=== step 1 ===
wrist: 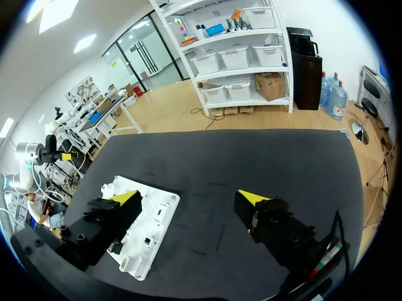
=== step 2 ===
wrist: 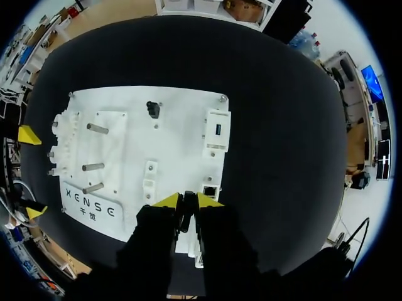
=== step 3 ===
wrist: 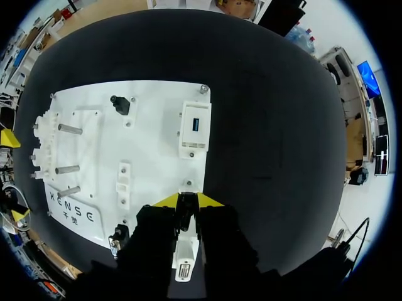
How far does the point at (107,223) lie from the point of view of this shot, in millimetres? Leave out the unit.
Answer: 134
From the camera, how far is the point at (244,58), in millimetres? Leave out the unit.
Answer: 165
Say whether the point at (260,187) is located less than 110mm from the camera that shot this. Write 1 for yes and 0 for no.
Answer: 0
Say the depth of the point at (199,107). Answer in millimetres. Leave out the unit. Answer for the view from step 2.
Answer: 175
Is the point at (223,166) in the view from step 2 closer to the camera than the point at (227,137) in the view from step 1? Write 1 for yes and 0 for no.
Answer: 1
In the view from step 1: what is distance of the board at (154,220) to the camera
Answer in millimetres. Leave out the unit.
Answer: 257
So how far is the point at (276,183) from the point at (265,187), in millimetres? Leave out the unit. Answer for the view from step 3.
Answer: 20
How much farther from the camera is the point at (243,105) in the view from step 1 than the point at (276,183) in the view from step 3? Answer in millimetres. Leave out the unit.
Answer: 1336
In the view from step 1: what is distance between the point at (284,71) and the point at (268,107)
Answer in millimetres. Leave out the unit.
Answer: 558
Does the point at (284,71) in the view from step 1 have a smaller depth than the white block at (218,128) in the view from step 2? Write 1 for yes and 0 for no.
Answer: 0
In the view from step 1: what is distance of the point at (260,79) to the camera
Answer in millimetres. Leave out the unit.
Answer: 1140
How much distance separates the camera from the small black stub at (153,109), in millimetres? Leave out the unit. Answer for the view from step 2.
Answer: 134
